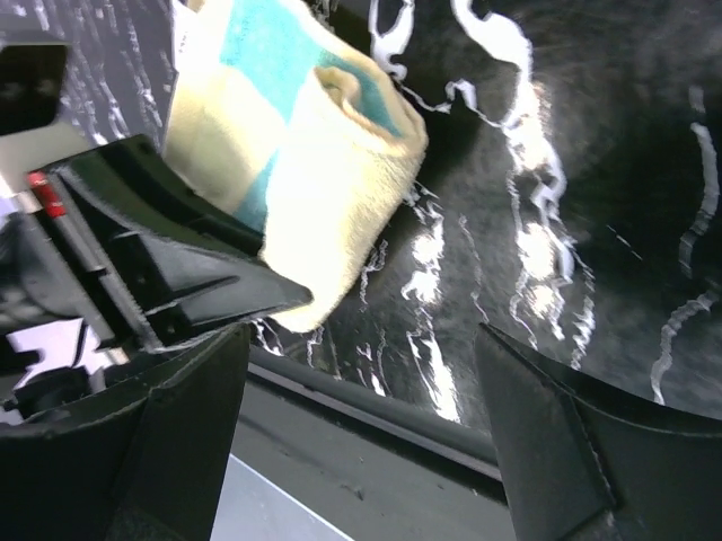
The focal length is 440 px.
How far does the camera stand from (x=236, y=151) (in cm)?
24.0

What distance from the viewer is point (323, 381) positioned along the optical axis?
0.305 meters

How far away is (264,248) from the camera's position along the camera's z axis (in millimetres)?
211

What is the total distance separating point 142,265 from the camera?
214 mm

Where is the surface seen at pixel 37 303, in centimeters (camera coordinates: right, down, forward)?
(-16.5, 1.4, 22.0)

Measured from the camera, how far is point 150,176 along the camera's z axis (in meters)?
0.220

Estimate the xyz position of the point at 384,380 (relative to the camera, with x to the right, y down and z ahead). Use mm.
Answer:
(11, 61, 256)

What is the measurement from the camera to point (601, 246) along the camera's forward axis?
0.485ft

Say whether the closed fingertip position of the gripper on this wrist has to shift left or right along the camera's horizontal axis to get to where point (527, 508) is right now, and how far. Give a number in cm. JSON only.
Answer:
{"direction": "right", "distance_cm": 4.0}

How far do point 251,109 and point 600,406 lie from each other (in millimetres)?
204

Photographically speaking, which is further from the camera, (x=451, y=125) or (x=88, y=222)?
(x=88, y=222)

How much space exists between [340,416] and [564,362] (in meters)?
0.178

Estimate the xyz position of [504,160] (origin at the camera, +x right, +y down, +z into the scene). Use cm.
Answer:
(5.0, -4.1, 15.9)

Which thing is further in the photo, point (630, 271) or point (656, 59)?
point (630, 271)

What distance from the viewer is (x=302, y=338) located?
0.299 meters

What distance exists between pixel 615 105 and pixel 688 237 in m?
0.045

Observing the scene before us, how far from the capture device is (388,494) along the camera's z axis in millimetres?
295

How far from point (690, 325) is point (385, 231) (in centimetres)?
12.4

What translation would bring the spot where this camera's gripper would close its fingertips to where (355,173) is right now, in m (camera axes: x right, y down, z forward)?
(-0.002, -0.055, 0.006)

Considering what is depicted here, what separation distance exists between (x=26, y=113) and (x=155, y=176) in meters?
0.059

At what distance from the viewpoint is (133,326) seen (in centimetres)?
21.4

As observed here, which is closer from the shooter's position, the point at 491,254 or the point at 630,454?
the point at 630,454

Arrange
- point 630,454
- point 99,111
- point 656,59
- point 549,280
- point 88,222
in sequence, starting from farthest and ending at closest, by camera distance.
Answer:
point 99,111 → point 88,222 → point 549,280 → point 656,59 → point 630,454

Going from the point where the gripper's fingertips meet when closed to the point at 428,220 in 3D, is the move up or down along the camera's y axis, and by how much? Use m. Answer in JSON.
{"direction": "up", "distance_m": 0.043}

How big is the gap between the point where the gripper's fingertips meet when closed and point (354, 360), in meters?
0.124

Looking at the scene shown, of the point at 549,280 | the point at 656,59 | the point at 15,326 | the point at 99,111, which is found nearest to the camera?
the point at 656,59

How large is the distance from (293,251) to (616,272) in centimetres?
12.6
